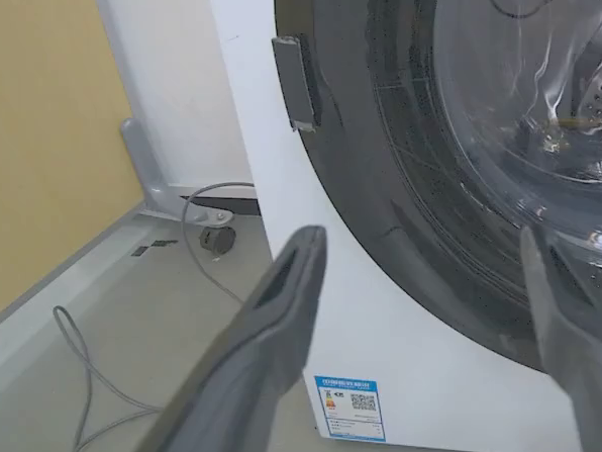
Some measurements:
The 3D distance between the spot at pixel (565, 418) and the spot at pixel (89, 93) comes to 93.2cm.
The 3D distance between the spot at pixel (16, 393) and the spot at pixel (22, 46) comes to 52.8cm.
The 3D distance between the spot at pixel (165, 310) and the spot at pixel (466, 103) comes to 73.2cm.
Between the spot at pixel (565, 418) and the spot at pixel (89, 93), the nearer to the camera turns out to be the spot at pixel (565, 418).
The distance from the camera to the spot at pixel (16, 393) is 85.4cm.
